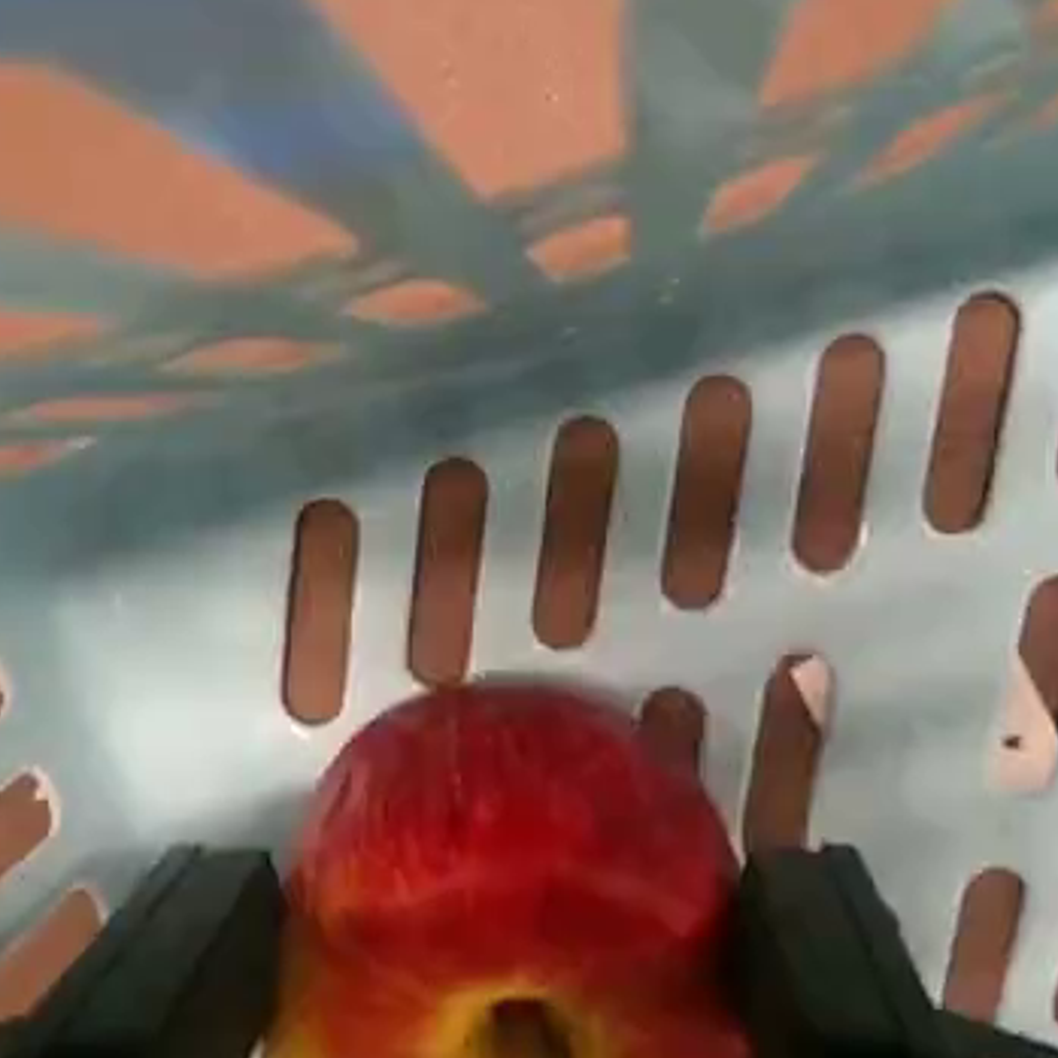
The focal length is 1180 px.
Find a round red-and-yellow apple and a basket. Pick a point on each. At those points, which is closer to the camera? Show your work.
Round red-and-yellow apple: at (504, 1032), depth ≈ 13.3 cm
Basket: at (868, 271), depth ≈ 18.2 cm
Compare the depths: 13.3 < 18.2
Closer to the camera: round red-and-yellow apple
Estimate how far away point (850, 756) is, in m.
0.20
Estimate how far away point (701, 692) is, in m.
0.19
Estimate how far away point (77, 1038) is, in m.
0.10
